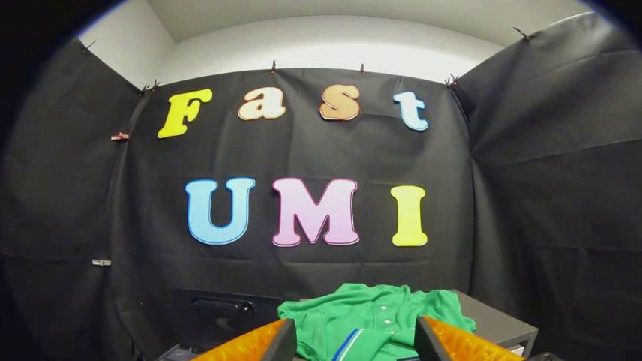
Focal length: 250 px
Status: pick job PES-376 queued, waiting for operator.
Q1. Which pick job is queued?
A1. PES-376

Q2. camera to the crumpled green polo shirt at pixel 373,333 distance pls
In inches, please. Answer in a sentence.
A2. I'd say 10.1 inches.

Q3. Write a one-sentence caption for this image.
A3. A gripper reaches toward a heap of cloth in front of a dark backdrop decorated with bright lettering.

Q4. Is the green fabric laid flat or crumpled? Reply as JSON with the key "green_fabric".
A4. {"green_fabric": "crumpled"}

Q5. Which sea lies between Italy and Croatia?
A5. The Adriatic Sea lies between Italy and Croatia.

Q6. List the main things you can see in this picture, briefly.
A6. Colourful letters, black sheeting, clips, green cloth, orange gripper fingers

